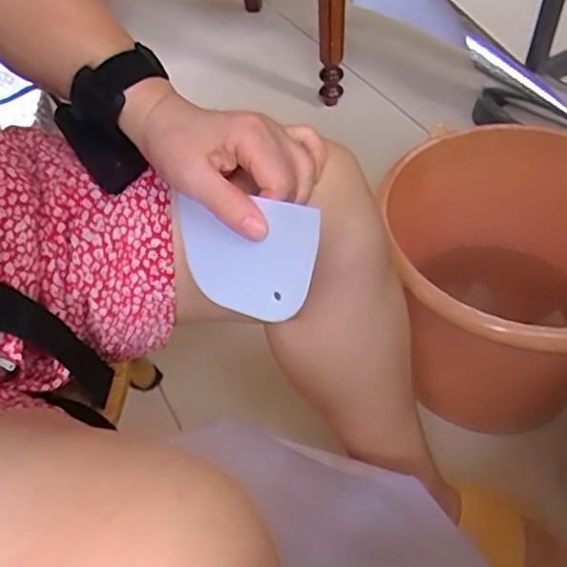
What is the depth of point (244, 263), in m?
0.387
